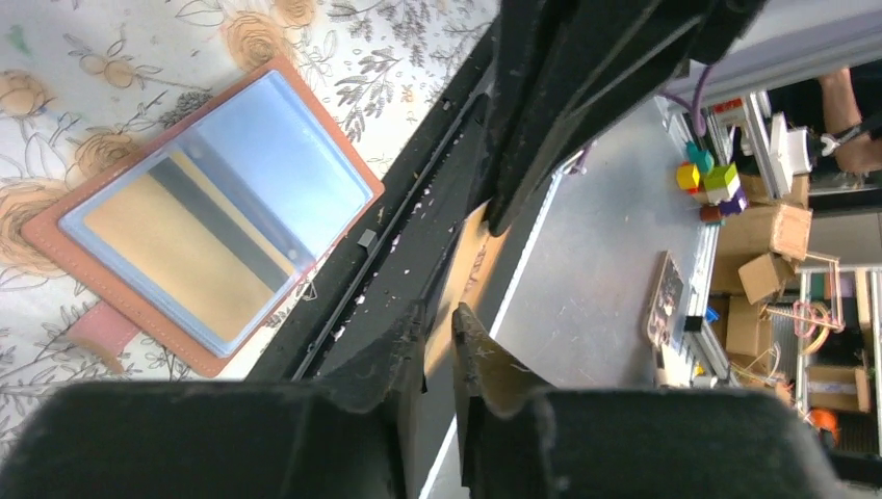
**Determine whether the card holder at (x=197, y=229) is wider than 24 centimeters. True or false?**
False.

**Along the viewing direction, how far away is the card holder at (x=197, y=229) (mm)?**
221 millimeters.

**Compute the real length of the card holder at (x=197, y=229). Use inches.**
6.1 inches.

